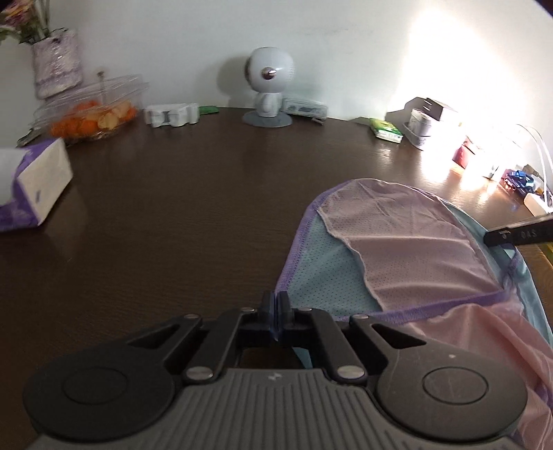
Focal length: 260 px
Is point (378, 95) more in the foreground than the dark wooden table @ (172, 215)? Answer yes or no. no
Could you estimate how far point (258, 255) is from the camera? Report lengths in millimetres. It's roughly 196 mm from the lens.
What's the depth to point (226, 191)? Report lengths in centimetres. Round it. Estimated at 25 cm.
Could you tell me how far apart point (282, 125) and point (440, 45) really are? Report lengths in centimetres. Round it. Around 36 cm.
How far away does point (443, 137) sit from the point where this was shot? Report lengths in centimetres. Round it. Roughly 37 cm from the viewpoint.
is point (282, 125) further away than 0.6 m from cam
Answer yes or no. no
